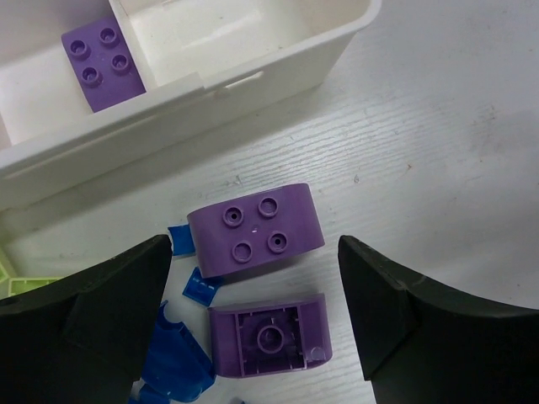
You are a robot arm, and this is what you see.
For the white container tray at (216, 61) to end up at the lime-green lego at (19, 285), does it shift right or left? Left
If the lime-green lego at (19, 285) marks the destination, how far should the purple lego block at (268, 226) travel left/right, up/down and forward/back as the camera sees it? 0.120 metres left / 0.029 metres down / 0.012 metres forward
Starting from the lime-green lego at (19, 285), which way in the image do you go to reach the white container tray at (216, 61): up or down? Up
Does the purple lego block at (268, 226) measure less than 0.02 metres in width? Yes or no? No
